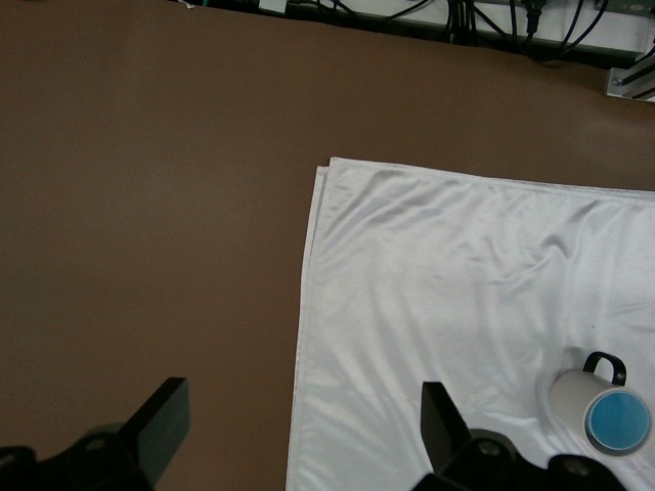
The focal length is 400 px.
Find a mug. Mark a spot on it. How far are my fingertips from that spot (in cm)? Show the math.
Where the fingertips would meet: at (305, 399), depth: about 16.4 cm
Mug: at (597, 408), depth: about 50.9 cm
Ahead = object depth - fingertip depth = 50.9 - 16.4 = 34.5 cm
Right of the fingertips: about 35.6 cm
Down from the fingertips: about 14.4 cm
Straight-line distance = sqrt(ahead^2 + right^2 + down^2) = sqrt(34.5^2 + 35.6^2 + 14.4^2) = 51.6 cm
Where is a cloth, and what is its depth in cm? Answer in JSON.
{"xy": [481, 285], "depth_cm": 58.6}
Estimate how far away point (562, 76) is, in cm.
57.8
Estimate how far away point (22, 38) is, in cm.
57.3
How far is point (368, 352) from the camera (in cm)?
58.8
